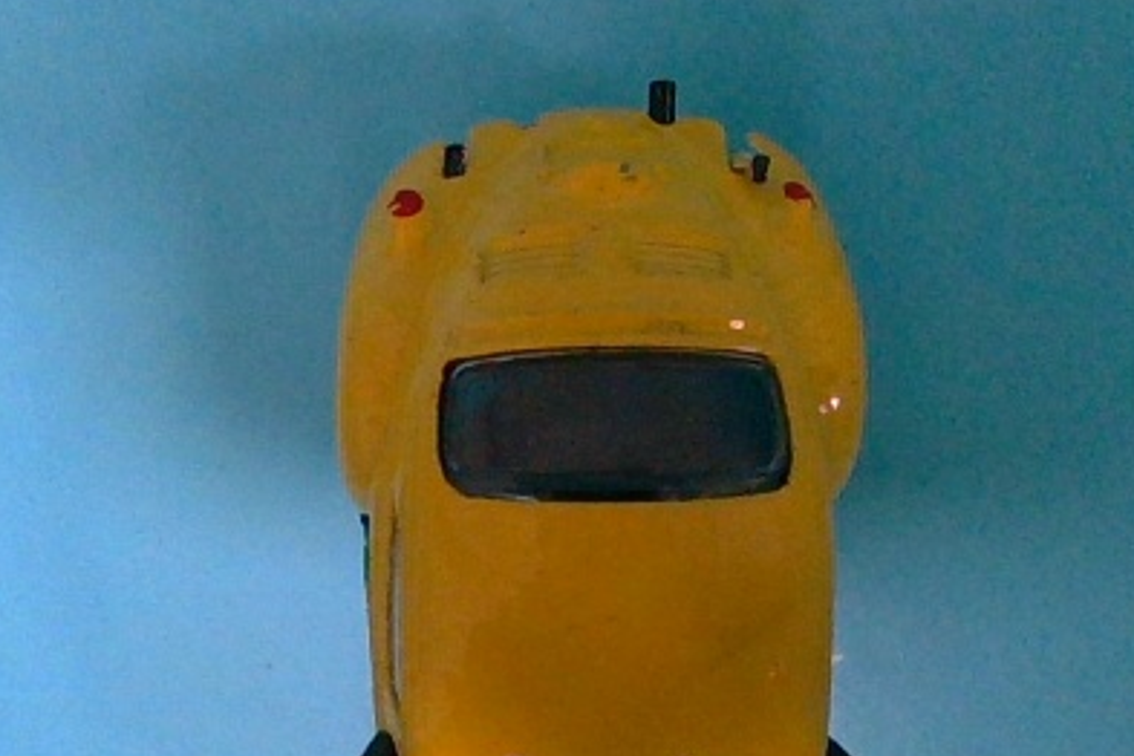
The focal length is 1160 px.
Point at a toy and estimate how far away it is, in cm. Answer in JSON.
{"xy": [604, 344], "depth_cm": 8.7}
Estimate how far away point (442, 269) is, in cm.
9.9
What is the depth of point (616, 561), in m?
0.08
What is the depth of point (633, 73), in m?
0.12
